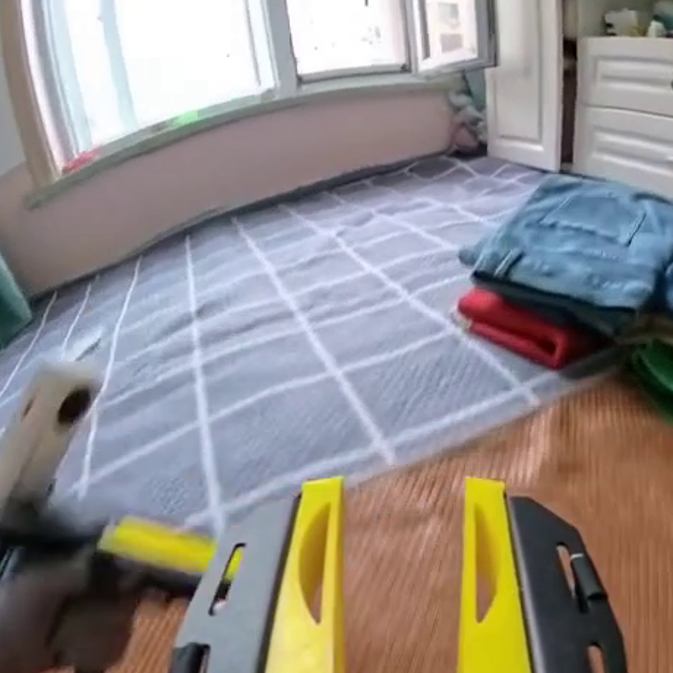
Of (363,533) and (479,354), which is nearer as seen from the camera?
(363,533)

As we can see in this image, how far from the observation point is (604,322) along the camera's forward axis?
51.3 cm

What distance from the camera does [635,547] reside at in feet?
0.968

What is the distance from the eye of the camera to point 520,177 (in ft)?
5.260

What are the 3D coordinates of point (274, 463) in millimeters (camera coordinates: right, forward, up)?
(-83, 513, -155)

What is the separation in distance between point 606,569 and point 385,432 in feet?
1.039

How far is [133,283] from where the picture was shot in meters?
1.479

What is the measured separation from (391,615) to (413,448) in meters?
0.220

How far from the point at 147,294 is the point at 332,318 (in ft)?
2.450

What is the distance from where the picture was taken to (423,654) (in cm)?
26.1

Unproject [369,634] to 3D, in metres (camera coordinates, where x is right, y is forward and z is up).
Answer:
(0.019, 0.288, -0.249)

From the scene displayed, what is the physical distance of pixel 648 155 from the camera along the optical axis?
1.158 metres

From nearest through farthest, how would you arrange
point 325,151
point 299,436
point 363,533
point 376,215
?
1. point 363,533
2. point 299,436
3. point 376,215
4. point 325,151

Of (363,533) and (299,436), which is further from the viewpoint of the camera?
(299,436)

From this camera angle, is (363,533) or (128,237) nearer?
(363,533)

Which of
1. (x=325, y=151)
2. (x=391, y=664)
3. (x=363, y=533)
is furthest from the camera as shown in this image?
(x=325, y=151)

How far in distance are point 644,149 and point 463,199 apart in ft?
2.204

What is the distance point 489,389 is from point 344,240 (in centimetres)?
82.1

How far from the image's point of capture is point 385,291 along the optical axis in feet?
2.969

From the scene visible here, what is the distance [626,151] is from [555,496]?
145.1cm

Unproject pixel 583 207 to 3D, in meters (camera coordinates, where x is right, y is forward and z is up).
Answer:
(0.417, 0.671, 0.265)

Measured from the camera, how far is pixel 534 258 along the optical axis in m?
0.613

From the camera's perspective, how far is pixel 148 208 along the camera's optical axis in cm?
183.3
